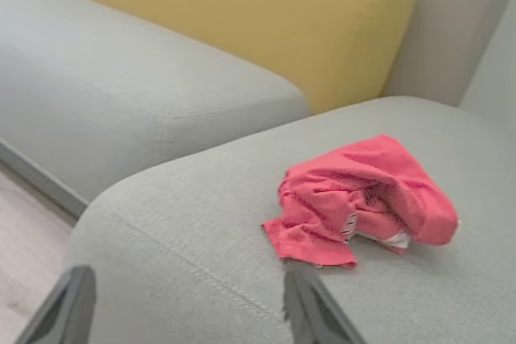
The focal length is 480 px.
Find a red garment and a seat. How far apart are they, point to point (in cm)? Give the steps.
Red garment: pixel (363, 191), depth: about 48.0 cm
Seat: pixel (475, 308), depth: about 45.0 cm
Difference in the image plane: about 15.0 cm
Depth difference = 48.0 - 45.0 = 3.0 cm
Total distance = sqrt(difference in the image plane^2 + depth difference^2) = sqrt(15.0^2 + 3.0^2) = 15.3 cm
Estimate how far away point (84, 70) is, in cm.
92.7
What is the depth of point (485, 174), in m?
0.785
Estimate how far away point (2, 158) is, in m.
1.146
